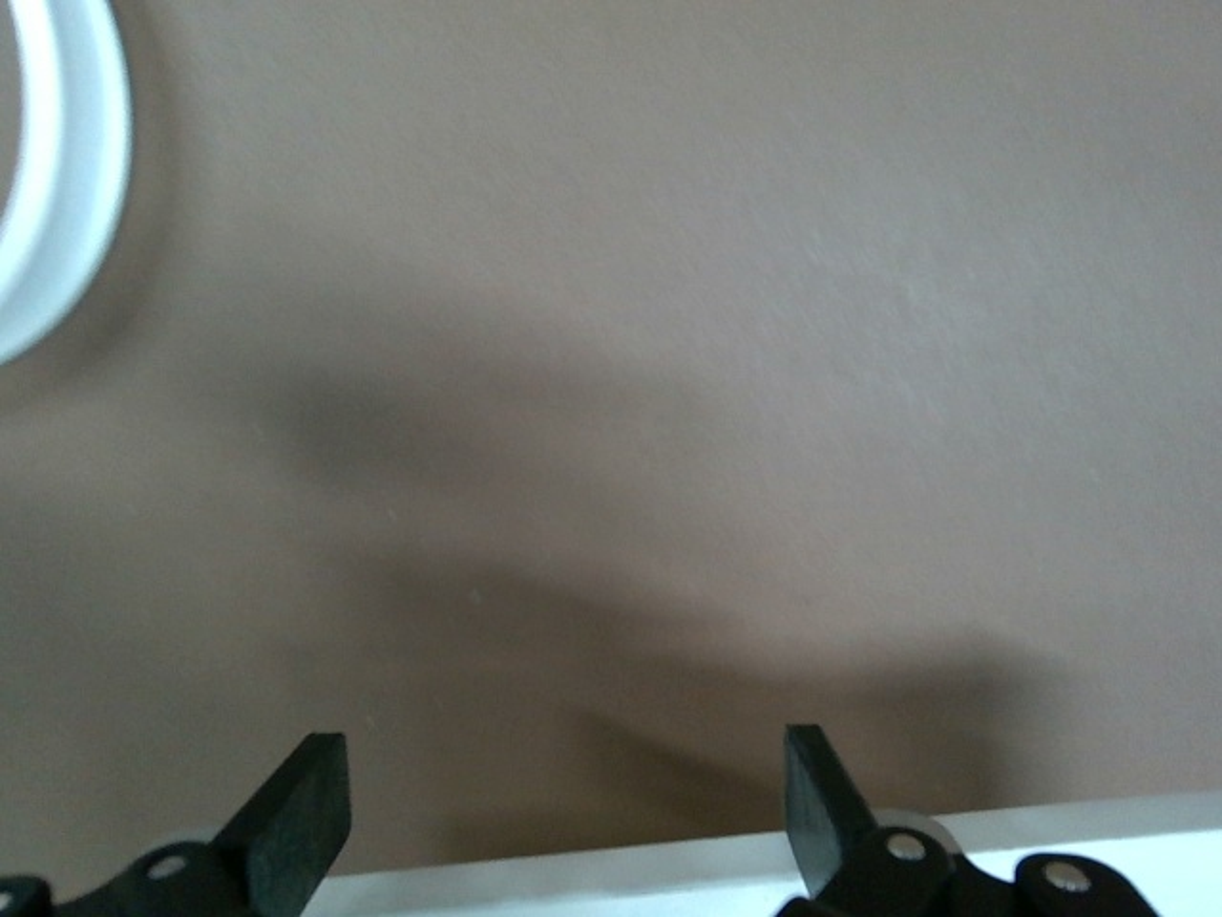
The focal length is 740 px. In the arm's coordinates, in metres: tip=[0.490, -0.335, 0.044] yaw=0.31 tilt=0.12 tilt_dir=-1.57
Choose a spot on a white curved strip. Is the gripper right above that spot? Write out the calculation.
White curved strip: pixel (73, 151)
Going straight down, the gripper lands at: (587, 645)
Offset right in the image ≈ -0.118 m
Offset up in the image ≈ 0.136 m
Image right, in the arm's axes = (cos(yaw), sin(yaw)) = (cos(0.31), sin(0.31)) = (0.952, 0.305)
Image up, in the arm's axes = (-sin(yaw), cos(yaw)) = (-0.305, 0.952)
Move = offset right * image right + offset up * image up = -0.118 * (0.952, 0.305) + 0.136 * (-0.305, 0.952) = (-0.154, 0.093) m
New position = tip + move = (0.490, -0.335) + (-0.154, 0.093) = (0.336, -0.242) m
Length of the move = sqrt((-0.154)^2 + 0.093^2) = 0.180 m
Lined up (within 0.02 m)? 0.180 >= 0.02, so no
